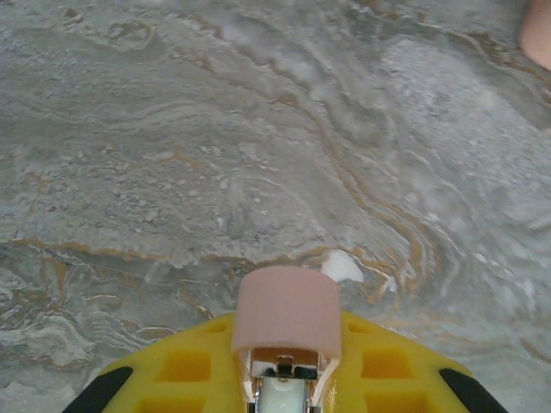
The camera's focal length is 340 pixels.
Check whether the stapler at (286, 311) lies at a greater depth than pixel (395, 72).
nope

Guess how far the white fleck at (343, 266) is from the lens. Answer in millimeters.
approx. 171 mm

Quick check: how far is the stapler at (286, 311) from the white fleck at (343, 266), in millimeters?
approx. 109 mm

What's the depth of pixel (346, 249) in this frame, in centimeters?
approx. 17.2 cm

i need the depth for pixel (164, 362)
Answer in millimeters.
approx. 64 mm

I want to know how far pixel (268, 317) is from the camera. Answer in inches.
approx. 2.6 in

